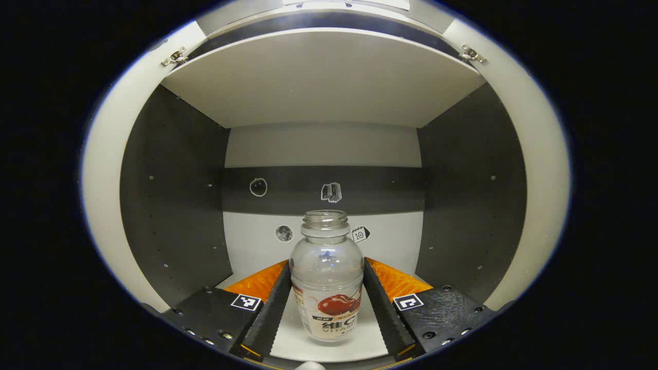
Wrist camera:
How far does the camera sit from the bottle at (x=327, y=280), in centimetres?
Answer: The depth is 10 centimetres.
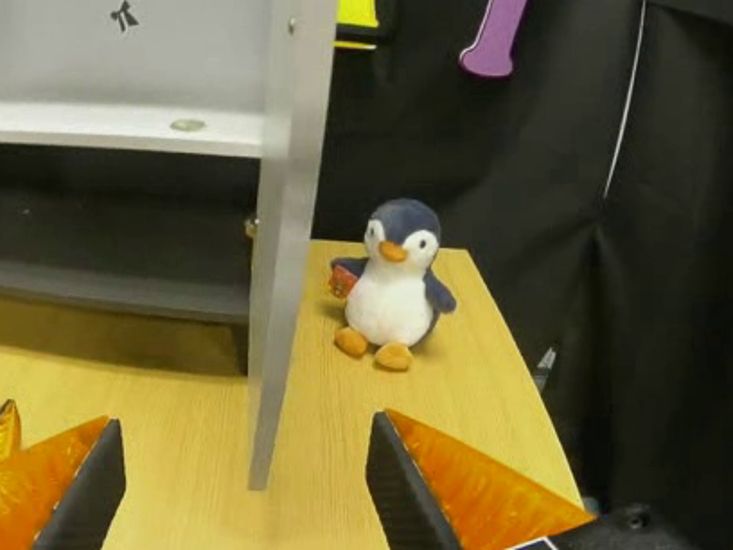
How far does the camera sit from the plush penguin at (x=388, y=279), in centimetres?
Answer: The depth is 66 centimetres.
